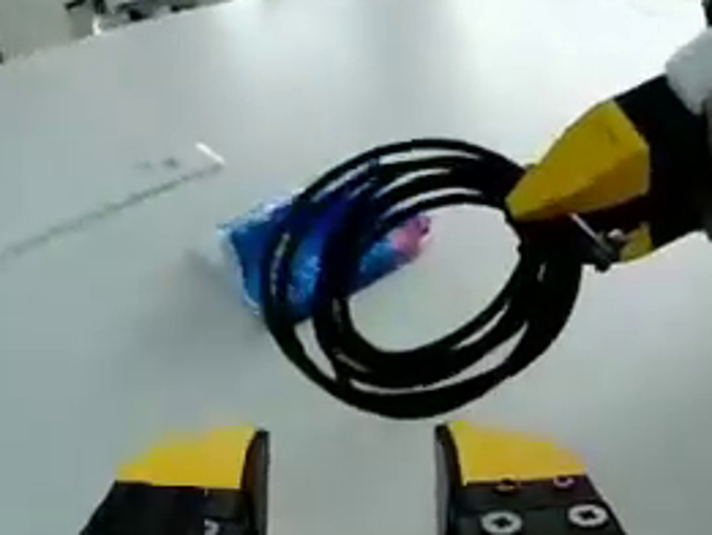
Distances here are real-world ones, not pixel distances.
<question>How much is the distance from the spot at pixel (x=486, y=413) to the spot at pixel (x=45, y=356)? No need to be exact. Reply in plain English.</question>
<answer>0.24 m or so.</answer>
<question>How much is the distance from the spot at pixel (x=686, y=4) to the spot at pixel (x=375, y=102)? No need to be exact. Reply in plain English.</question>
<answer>0.89 m or so.</answer>
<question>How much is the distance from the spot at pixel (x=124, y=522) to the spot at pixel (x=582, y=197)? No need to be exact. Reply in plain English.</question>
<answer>0.14 m or so.</answer>
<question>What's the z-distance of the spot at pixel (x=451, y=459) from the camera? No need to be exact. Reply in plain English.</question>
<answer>The spot at pixel (x=451, y=459) sits about 0.10 m away.</answer>
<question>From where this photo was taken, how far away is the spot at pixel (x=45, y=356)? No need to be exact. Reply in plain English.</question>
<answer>It's 0.29 m away.</answer>
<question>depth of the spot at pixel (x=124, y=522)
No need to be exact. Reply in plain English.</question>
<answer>Looks like 0.08 m.</answer>
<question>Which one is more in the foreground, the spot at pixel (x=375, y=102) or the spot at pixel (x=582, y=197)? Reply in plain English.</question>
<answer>It's the spot at pixel (x=582, y=197).</answer>
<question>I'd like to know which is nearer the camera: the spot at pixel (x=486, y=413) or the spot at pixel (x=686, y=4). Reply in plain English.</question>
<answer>It looks like the spot at pixel (x=486, y=413) is nearer.</answer>
